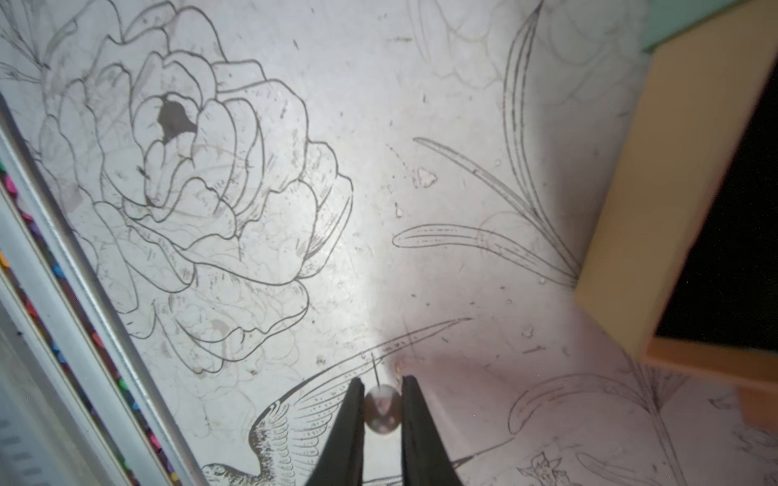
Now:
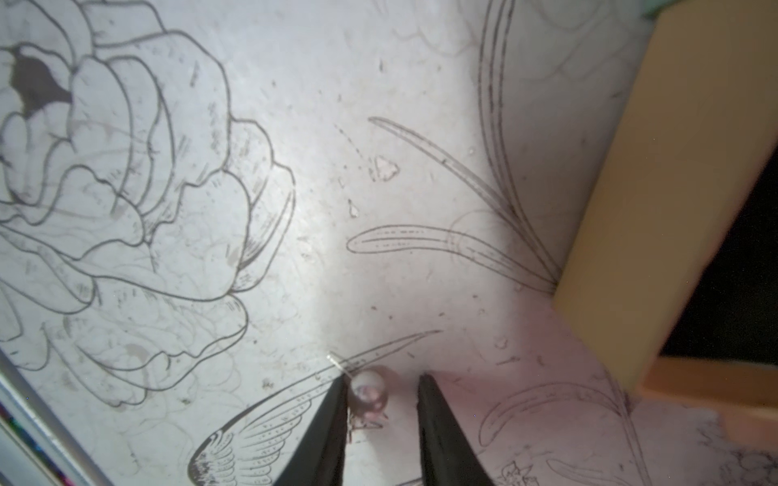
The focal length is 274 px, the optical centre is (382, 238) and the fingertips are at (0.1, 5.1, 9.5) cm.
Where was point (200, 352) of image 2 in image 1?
[268, 329]
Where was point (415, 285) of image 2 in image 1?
[449, 276]
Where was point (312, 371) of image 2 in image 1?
[359, 350]
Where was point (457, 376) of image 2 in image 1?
[487, 361]
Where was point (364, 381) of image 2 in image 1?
[403, 363]
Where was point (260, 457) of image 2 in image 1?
[310, 429]
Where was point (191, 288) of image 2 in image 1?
[266, 274]
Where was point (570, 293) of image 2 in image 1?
[588, 284]
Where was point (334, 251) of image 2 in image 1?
[381, 246]
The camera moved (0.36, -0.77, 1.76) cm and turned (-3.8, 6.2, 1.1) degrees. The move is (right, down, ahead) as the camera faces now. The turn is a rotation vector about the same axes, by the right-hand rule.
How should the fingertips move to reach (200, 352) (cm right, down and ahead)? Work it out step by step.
Same point in image 1: (268, 329)
Lens distortion: small
With the camera's turn undone = (268, 329) rotated by (3.8, -6.2, -1.1) degrees = (236, 316)
Shift in x = 236 - 200 = 36 px
Pixels from centre = 236 - 382 = -146 px
Depth = (focal length × move right - pixels from centre × move ahead) / shift = (274 × 0.36 - (-146) × 1.76) / 36 = (98.64 - (-256.96)) / 36 = 355.6 / 36 = 9.9 cm
Right of the camera ≈ -6.6 cm
Down from the camera ≈ 3.9 cm
From the fingertips = (right, down, depth) - fingertips = (-6.6, 3.9, 9.9) - (0.1, 5.1, 9.5) = (-6.7, -1.2, 0.4) cm
If I closed now, would that point be between the fingertips? no
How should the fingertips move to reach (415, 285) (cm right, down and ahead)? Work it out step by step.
Same point in image 1: (449, 276)
Lens distortion: small
With the camera's turn undone = (449, 276) rotated by (3.8, -6.2, -1.1) degrees = (418, 256)
Shift in y = 256 - 285 = -29 px
Pixels from centre = 256 - 238 = 18 px
Depth = (focal length × move down - pixels from centre × move ahead) / shift = (274 × (-0.77) - 18 × 1.76) / (-29) = (-210.98 - 31.68) / (-29) = -242.66 / (-29) = 8.4 cm
Right of the camera = (x - centre x) × depth / focal length = (415 - 382) × 8.4 / 274 = 1.0 cm
Down from the camera = (y - centre y) × depth / focal length = (285 - 238) × 8.4 / 274 = 1.4 cm
From the fingertips = (right, down, depth) - fingertips = (1.0, 1.4, 8.4) - (0.1, 5.1, 9.5) = (0.9, -3.7, -1.1) cm
If I closed now, would that point be between the fingertips? no
